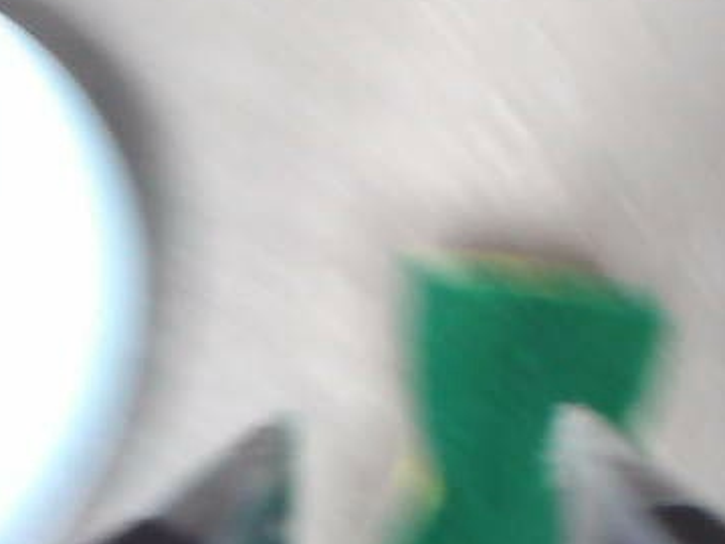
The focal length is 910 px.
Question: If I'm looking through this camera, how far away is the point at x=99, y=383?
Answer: about 0.271 m

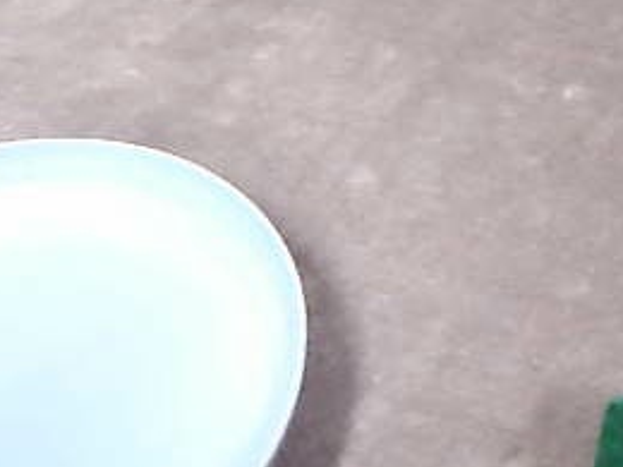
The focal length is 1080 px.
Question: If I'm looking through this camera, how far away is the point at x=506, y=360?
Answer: about 0.317 m

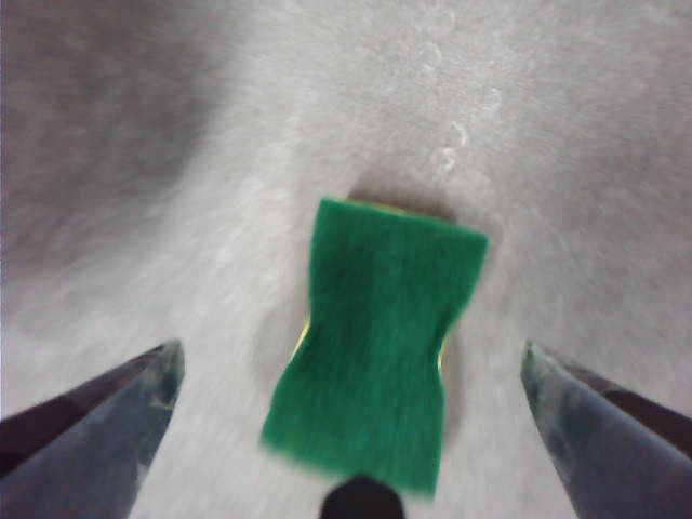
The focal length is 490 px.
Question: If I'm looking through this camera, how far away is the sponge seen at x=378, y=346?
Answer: about 0.181 m

